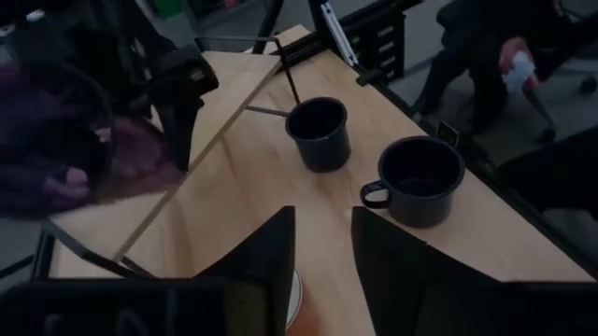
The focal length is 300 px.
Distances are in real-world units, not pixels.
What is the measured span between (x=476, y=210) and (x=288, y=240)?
0.41 metres

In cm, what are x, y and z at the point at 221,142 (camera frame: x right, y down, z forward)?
(-17.0, -6.2, 65.2)

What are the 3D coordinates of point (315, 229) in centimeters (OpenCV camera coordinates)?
(2.2, 8.9, 46.3)

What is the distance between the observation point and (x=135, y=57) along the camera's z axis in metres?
0.29

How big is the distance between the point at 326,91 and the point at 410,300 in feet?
2.08

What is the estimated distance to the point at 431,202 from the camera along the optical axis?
0.35m

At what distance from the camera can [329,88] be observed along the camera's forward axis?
0.67m

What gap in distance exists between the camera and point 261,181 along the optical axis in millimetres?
553

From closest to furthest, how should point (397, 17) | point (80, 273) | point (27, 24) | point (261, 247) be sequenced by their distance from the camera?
point (261, 247), point (27, 24), point (80, 273), point (397, 17)

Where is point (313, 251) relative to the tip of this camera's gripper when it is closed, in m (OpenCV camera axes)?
(0.008, 0.099, 0.331)

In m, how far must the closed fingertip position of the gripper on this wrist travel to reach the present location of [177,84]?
0.21

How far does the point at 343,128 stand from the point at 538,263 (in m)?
0.30

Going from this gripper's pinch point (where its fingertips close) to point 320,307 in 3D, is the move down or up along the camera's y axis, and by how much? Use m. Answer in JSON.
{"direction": "down", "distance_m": 0.158}

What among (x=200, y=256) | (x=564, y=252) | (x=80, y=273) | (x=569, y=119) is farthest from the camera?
(x=569, y=119)

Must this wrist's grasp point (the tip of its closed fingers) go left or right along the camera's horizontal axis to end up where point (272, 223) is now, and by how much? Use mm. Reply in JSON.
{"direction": "left", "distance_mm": 19}

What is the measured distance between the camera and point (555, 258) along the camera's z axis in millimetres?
353

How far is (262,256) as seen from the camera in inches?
2.69

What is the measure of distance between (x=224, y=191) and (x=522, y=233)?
0.46m

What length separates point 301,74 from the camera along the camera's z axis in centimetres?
72.9

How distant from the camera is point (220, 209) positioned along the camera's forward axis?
53.8 cm

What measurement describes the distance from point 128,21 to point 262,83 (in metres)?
0.22

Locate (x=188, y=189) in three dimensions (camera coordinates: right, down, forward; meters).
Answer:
(-0.220, 0.037, 0.590)

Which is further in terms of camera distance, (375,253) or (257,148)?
(257,148)

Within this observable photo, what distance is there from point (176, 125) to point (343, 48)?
0.53 meters

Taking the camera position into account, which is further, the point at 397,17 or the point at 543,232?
the point at 397,17

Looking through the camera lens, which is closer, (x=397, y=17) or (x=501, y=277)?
(x=501, y=277)

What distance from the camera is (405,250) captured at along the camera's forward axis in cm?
7.1
